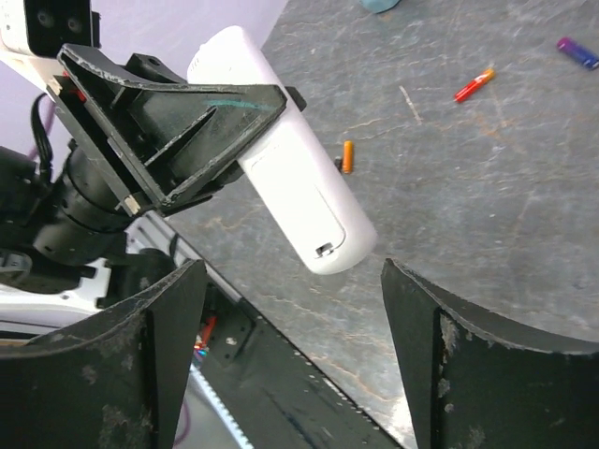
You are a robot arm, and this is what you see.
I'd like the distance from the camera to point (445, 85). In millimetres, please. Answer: 410 millimetres
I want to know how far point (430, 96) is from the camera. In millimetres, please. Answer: 418 millimetres
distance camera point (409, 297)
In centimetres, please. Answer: 11.6 centimetres
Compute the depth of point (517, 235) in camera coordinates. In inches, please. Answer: 12.4 inches
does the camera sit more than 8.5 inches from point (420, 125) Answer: yes
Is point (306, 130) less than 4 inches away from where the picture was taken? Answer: no
